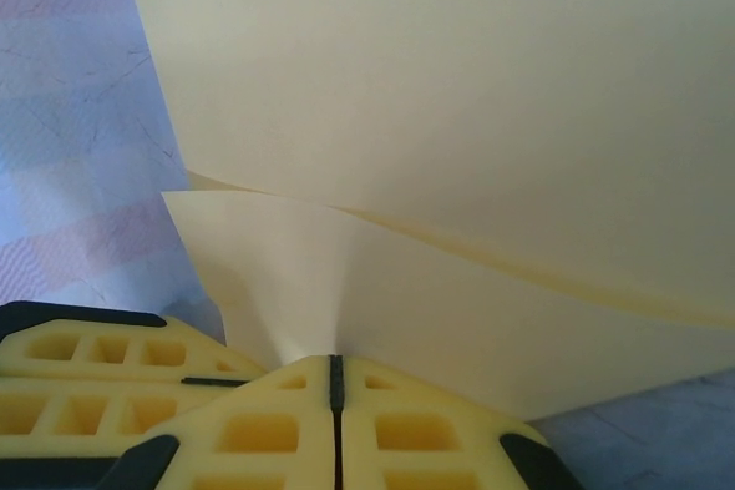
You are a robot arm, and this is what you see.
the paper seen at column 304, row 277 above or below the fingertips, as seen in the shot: above
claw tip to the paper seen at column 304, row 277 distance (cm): 2
